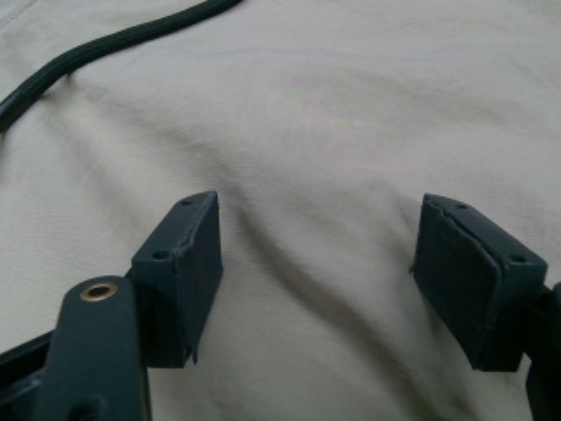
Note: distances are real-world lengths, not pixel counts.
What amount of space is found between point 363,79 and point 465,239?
0.107 metres

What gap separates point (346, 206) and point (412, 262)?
0.030 meters

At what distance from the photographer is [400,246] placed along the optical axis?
5.02 inches

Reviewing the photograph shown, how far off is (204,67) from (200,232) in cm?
11.9

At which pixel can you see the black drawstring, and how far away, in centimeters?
[81,55], 18.6 centimeters

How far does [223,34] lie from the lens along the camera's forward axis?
7.58 inches

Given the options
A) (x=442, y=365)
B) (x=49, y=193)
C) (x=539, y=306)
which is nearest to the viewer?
(x=539, y=306)

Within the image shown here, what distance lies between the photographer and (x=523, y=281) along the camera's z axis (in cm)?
7.0

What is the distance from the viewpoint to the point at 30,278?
0.137 m

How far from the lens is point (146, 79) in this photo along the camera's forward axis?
0.178m

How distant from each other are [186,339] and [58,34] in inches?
7.78

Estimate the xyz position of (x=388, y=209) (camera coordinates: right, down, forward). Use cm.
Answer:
(3.8, 0.0, 13.2)

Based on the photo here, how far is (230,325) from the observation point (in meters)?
0.121

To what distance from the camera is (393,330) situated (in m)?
0.110

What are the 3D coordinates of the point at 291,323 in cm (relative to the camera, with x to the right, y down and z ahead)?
(0.4, 3.5, 12.0)

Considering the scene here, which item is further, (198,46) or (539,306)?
(198,46)

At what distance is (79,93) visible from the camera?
0.181 meters

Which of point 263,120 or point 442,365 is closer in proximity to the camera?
point 442,365
